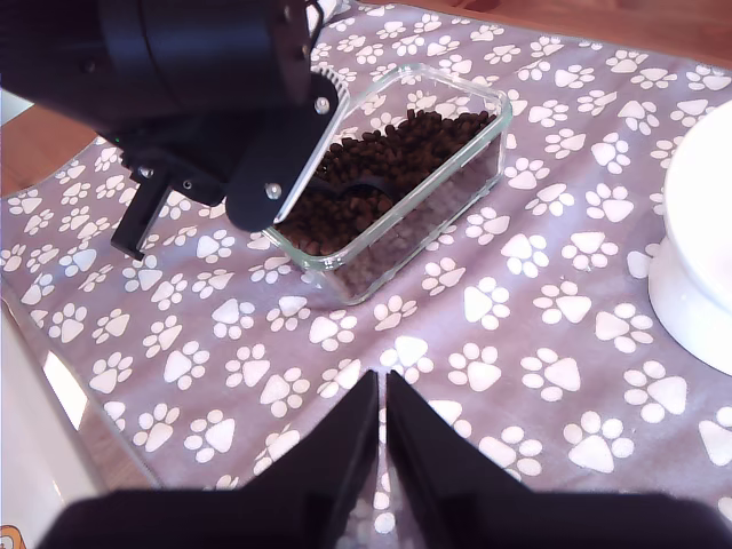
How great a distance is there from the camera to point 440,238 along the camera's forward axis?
377 mm

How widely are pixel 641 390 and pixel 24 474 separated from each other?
0.38 metres

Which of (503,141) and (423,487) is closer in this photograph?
(423,487)

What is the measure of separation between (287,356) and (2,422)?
21.2 cm

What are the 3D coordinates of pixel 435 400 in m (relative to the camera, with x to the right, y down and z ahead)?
(0.036, 0.073, 0.305)

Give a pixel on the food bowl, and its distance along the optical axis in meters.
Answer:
(705, 253), 0.251 meters

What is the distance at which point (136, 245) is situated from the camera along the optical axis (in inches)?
11.67

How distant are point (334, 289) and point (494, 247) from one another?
11.4 cm

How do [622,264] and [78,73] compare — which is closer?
[78,73]

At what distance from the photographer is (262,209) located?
23.1 centimetres

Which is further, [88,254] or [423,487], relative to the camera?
[88,254]

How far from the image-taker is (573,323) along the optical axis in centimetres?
31.3

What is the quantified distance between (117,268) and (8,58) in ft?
0.96

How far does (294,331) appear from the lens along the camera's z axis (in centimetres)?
36.1

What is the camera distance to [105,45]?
0.555 feet

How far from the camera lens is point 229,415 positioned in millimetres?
334

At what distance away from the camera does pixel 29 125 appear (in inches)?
26.41

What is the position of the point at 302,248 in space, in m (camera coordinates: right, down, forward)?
(-0.046, -0.018, 0.332)
